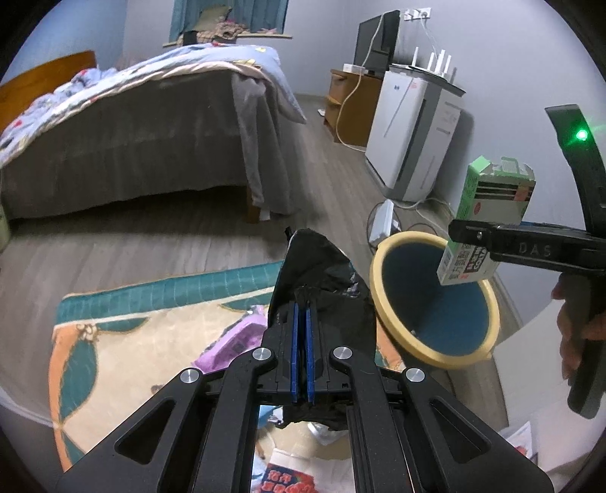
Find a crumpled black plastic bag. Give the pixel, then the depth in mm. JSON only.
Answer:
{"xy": [322, 272], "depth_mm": 170}

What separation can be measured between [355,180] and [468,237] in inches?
39.38

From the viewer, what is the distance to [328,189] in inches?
38.41

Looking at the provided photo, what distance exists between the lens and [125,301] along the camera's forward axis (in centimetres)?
25.7

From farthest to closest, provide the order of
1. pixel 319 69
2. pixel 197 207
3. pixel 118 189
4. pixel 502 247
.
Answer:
pixel 319 69
pixel 197 207
pixel 118 189
pixel 502 247

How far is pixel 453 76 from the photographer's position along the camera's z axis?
0.70 meters

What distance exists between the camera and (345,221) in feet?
2.74

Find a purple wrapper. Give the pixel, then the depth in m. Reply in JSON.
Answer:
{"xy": [234, 337], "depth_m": 0.242}

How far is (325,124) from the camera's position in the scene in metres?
1.72

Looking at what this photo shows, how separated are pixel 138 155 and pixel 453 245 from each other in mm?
768

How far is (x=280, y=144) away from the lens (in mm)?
623

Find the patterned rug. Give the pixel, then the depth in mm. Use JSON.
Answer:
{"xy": [144, 342], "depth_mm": 234}

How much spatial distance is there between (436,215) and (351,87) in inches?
36.17

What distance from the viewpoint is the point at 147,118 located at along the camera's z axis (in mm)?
471

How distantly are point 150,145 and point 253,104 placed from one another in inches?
12.89

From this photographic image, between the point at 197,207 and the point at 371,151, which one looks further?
the point at 371,151

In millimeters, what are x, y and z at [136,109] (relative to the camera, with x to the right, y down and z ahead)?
(-477, -403, 448)

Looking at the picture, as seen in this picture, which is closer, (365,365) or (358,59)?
(365,365)

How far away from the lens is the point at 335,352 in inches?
3.08

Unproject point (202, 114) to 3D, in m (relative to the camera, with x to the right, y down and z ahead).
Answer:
(-0.264, -0.357, 0.496)
